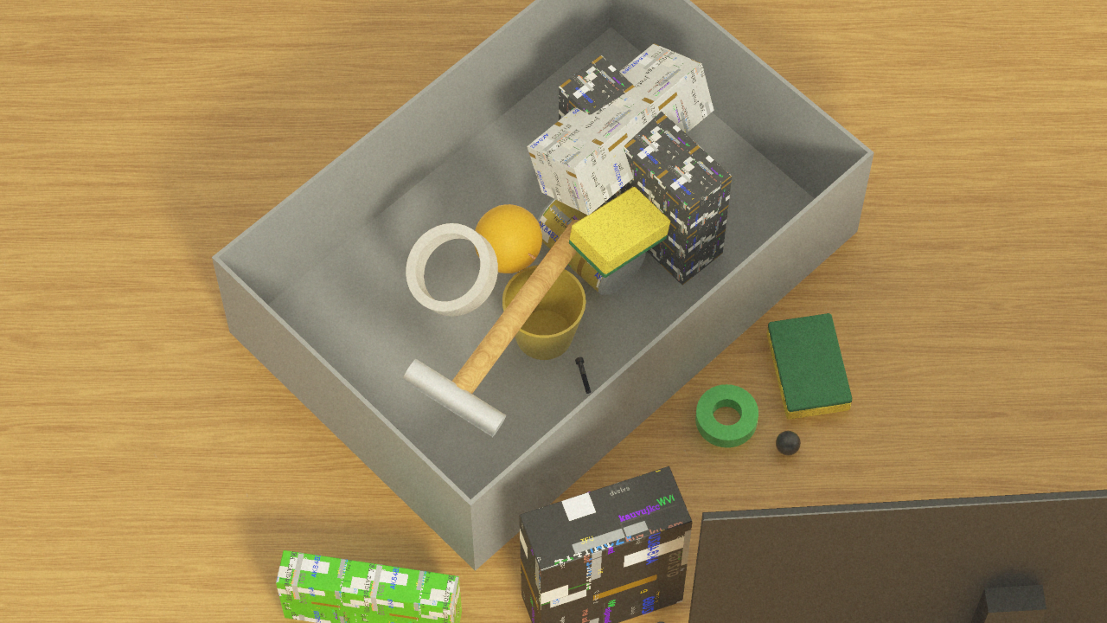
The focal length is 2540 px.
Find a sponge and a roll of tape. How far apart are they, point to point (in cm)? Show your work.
Sponge: at (619, 232), depth ~ 274.8 cm
Roll of tape: at (421, 259), depth ~ 276.1 cm
Difference in the image plane ~ 21.7 cm
Depth difference = 276.1 - 274.8 = 1.3 cm
Total distance = sqrt(difference in the image plane**2 + depth difference**2) = sqrt(21.7**2 + 1.3**2) = 21.7 cm
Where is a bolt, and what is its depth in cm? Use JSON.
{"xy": [583, 374], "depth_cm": 280.5}
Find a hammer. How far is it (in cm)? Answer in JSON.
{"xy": [491, 346], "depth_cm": 265.5}
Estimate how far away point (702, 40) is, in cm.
287.7
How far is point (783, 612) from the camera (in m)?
2.421
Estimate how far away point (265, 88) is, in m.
2.995
